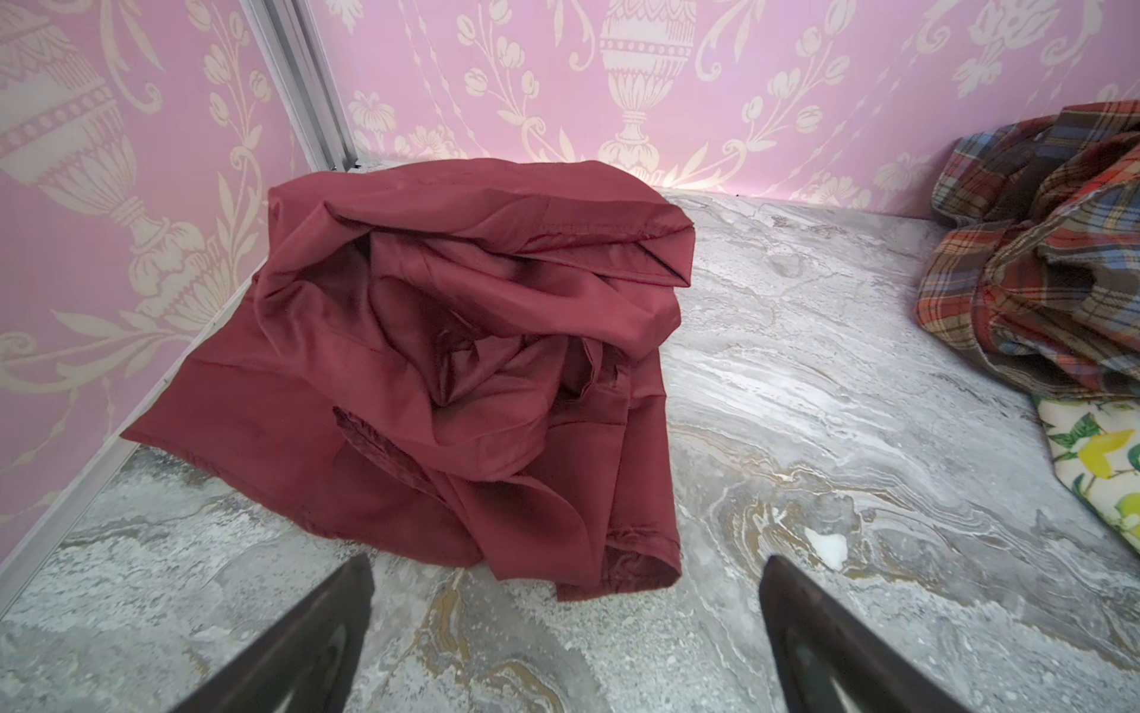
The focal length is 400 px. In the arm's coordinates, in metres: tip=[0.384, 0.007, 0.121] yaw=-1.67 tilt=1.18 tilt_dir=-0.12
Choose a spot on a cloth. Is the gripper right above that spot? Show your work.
Cloth: at (421, 394)
Spot straight below the gripper: (546, 646)
Error right in the picture ≈ -0.054 m
Error up in the picture ≈ 0.070 m
Picture right, in the arm's axes = (cos(yaw), sin(yaw)) = (cos(-1.67), sin(-1.67)) = (-0.099, -0.995)
Picture up, in the arm's axes = (-sin(yaw), cos(yaw)) = (0.995, -0.099)
Move = error right × picture right + error up × picture up = -0.054 × (-0.099, -0.995) + 0.070 × (0.995, -0.099) = (0.075, 0.047) m
Goal = tip + move = (0.384, 0.007) + (0.075, 0.047) = (0.459, 0.054) m
Length of the move = √(0.075² + 0.047²) = 0.089 m
Lined up (within 0.02 m)? 0.089 ≥ 0.02, so no
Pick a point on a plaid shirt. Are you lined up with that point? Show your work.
Plaid shirt: at (1031, 283)
Spot straight below the gripper: (546, 646)
Error right in the picture ≈ 0.299 m
Error up in the picture ≈ 0.169 m
Picture right, in the arm's axes = (cos(yaw), sin(yaw)) = (cos(-1.67), sin(-1.67)) = (-0.099, -0.995)
Picture up, in the arm's axes = (-sin(yaw), cos(yaw)) = (0.995, -0.099)
Move = error right × picture right + error up × picture up = 0.299 × (-0.099, -0.995) + 0.169 × (0.995, -0.099) = (0.139, -0.314) m
Goal = tip + move = (0.384, 0.007) + (0.139, -0.314) = (0.523, -0.307) m
Length of the move = √(0.139² + (-0.314)²) = 0.343 m
Lined up (within 0.02 m)? 0.343 ≥ 0.02, so no
